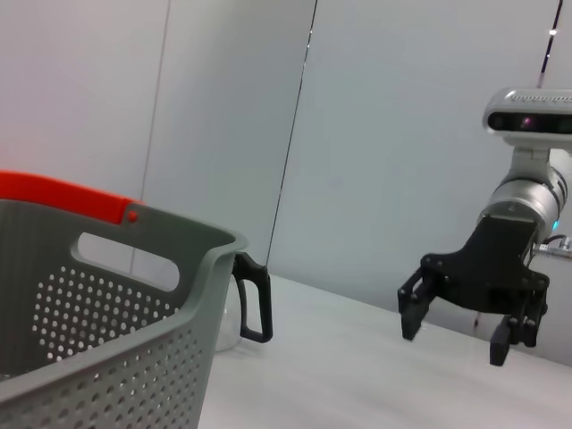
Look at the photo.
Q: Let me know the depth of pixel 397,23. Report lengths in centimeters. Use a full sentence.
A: Along the camera's viewing axis, pixel 397,23 is 93.6 centimeters out.
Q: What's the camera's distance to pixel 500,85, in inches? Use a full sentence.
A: The distance from the camera to pixel 500,85 is 35.2 inches.
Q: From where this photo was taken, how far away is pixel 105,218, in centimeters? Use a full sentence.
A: Looking through the camera, pixel 105,218 is about 46.6 centimeters away.
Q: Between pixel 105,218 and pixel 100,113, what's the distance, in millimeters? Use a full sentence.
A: The vector from pixel 105,218 to pixel 100,113 has a length of 170 millimeters.
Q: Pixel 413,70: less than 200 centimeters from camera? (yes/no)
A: Yes.
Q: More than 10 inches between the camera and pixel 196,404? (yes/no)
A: Yes.
